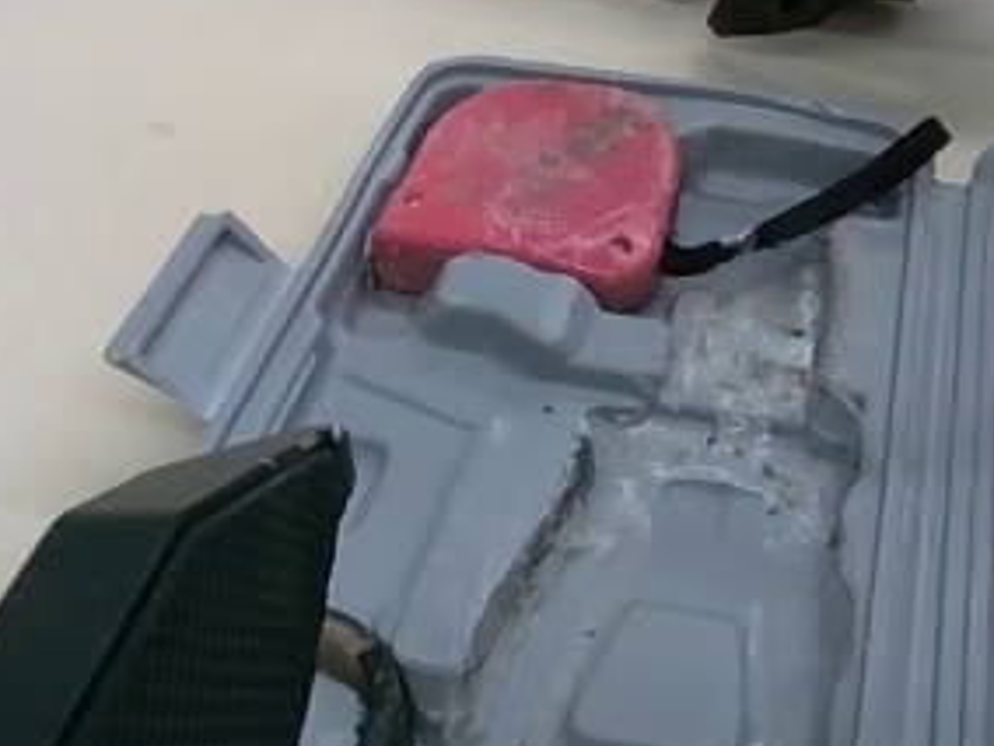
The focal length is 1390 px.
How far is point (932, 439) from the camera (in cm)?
25.5
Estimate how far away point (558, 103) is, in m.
0.311
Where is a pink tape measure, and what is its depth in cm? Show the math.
Pixel: (512, 183)
Edges: (402, 178), (677, 200)
Apparent span = √((677 − 402)² + (200 − 178)²) = 276 px
Real span ≈ 5.9 cm
Distance = focal length × real span ÷ apparent span = 1390 × 5.9 ÷ 276 = 29.7 cm
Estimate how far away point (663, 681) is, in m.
0.225
